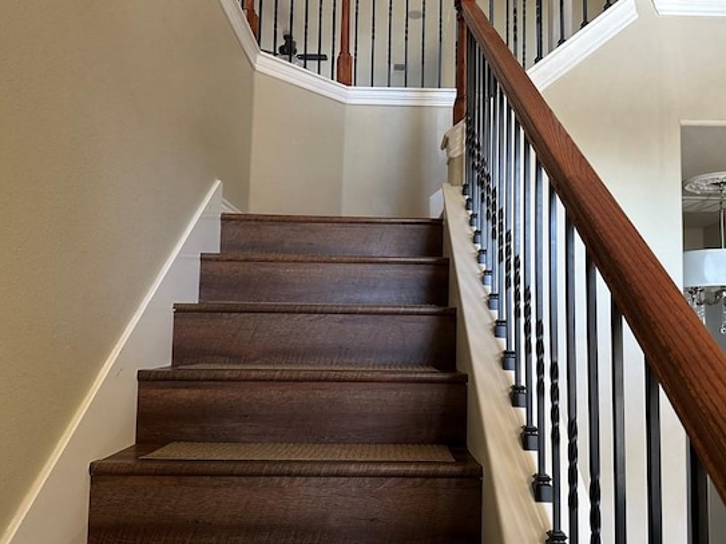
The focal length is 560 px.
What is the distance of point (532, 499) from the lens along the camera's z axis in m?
1.04

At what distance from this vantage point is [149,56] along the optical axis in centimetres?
155

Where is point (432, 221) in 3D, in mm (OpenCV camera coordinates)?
(275, -200, 2193)

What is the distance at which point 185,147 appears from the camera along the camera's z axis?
1.85 meters

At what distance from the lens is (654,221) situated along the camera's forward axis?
2.37 m

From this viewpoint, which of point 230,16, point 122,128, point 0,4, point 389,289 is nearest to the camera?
point 0,4

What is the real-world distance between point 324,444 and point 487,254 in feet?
2.32

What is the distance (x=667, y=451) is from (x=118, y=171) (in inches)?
86.3

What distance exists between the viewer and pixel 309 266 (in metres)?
1.97

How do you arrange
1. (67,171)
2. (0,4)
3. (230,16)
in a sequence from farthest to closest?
(230,16)
(67,171)
(0,4)

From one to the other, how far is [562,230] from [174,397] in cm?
164

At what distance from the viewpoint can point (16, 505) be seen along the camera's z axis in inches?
39.2

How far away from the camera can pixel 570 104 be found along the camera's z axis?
7.89 ft

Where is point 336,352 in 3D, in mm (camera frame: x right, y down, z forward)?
(-80, 243, 1698)

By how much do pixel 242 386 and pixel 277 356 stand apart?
25 cm

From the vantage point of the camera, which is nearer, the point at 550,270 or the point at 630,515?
the point at 550,270

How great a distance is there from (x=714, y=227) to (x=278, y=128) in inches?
164

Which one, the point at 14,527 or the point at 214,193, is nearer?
the point at 14,527

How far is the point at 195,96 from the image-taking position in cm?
194

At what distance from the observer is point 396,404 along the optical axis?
1446 mm

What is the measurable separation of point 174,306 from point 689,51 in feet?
7.69

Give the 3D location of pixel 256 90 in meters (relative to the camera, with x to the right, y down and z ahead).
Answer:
(-0.54, -0.92, 2.85)
